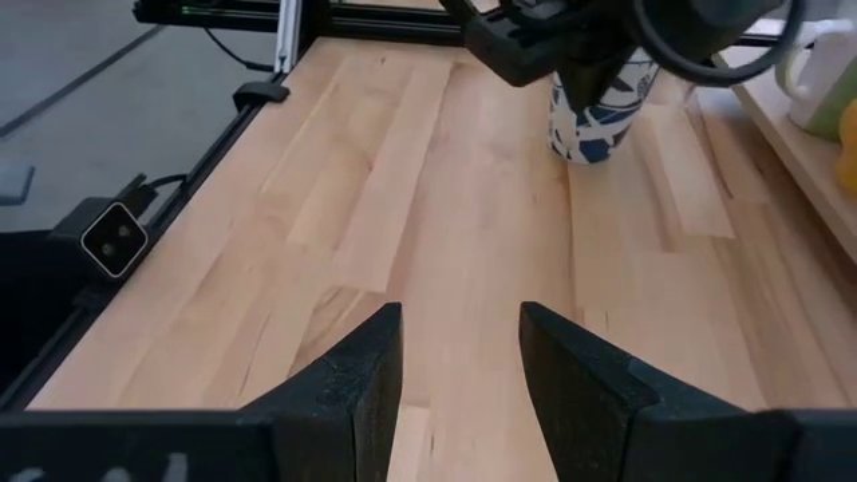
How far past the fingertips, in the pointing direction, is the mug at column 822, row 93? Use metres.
Approx. 0.280 m.
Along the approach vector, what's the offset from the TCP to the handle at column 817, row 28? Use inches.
Approx. 11.0 in.
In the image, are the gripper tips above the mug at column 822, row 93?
No.
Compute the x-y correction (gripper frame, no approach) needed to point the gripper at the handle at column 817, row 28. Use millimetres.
296 mm to the right and 94 mm up.
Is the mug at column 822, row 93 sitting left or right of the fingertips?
Right.
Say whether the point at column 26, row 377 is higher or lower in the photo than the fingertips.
Lower.
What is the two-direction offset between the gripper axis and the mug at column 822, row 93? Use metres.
0.317 m to the right and 0.047 m up.
